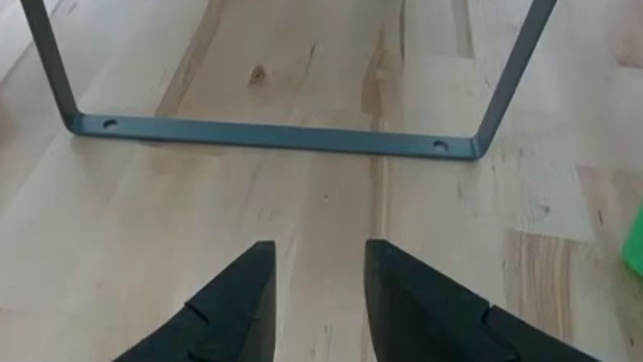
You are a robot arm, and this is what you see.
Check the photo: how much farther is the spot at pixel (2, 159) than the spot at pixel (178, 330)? 17.7 cm
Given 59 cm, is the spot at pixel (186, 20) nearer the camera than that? yes
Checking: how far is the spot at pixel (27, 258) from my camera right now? 20.9 cm
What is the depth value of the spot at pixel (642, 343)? 21.2 cm
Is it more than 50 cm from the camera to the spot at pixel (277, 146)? no
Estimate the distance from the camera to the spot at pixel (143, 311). 20.0 cm
